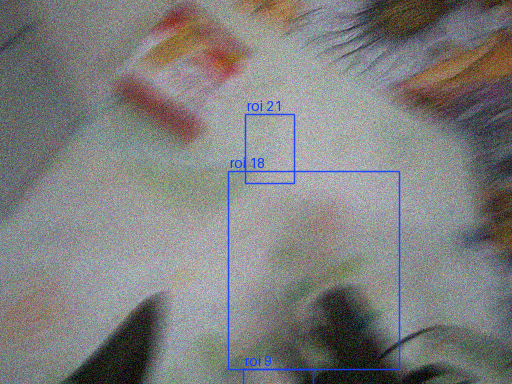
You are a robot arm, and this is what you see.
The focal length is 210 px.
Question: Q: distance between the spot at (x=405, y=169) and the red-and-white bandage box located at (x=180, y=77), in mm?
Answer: 512 mm

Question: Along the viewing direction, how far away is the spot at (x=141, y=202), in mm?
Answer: 248 mm

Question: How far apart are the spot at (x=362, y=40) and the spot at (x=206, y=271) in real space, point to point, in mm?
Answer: 487 mm

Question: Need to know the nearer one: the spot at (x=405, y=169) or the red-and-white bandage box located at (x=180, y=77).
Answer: the red-and-white bandage box located at (x=180, y=77)

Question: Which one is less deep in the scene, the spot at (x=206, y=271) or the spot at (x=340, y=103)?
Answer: the spot at (x=206, y=271)

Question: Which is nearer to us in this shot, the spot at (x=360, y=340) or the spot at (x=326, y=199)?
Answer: the spot at (x=360, y=340)

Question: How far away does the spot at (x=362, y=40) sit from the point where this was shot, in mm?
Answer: 429 mm

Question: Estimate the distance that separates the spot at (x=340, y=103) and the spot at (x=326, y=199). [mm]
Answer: 201 mm

